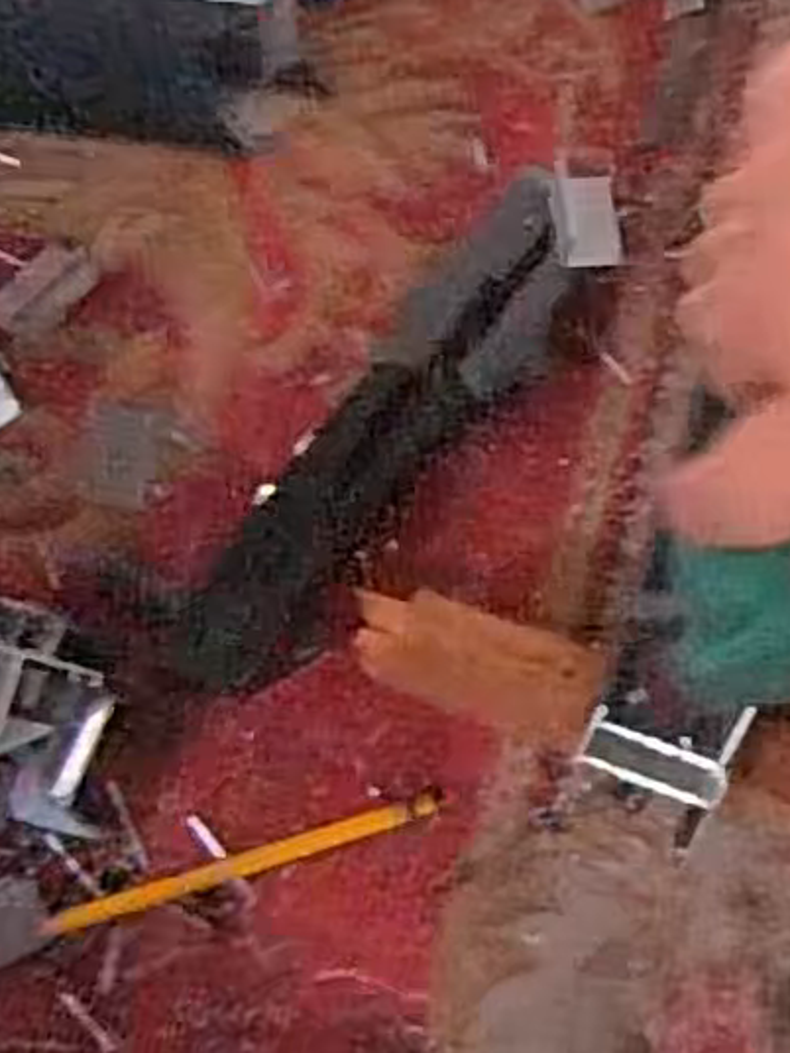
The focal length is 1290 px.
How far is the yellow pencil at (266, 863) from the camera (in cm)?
46.7
